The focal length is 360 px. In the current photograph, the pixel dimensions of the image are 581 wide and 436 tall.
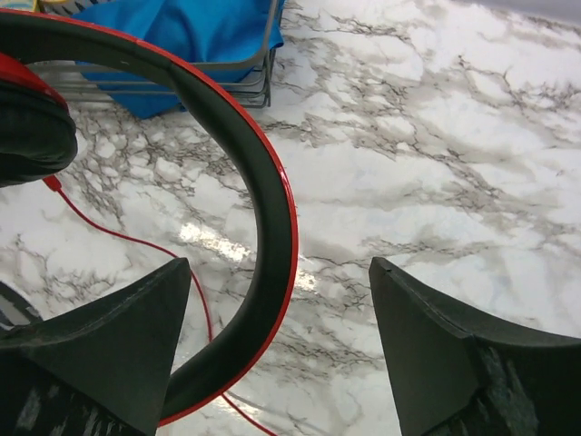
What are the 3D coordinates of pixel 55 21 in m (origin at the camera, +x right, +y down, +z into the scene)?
(-0.093, -0.078, 0.138)

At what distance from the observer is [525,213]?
35.1 centimetres

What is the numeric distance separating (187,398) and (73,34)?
0.157 m

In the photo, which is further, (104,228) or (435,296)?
(104,228)

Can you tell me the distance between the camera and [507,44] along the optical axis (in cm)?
40.4

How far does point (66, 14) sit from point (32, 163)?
0.420 metres

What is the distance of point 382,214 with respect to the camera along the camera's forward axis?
0.371 m

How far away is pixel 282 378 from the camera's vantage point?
342 millimetres

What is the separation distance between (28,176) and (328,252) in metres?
0.273

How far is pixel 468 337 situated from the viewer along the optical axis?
7.3 centimetres

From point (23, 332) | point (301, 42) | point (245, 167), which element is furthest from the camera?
point (301, 42)

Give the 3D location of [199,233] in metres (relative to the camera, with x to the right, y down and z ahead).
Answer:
(-0.103, 0.015, 0.394)

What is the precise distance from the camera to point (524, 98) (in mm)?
384

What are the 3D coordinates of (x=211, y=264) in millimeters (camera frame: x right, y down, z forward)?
(-88, 48, 383)

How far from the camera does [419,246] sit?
1.172 ft

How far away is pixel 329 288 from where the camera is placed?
14.13 inches

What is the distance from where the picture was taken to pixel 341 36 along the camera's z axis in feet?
1.439

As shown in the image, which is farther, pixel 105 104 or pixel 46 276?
pixel 105 104

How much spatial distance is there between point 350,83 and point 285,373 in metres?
0.327

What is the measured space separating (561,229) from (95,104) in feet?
1.830

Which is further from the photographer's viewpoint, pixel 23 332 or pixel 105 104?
pixel 105 104

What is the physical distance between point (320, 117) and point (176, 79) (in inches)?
11.17

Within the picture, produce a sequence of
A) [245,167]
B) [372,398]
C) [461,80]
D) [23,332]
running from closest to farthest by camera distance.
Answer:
[23,332] → [245,167] → [372,398] → [461,80]
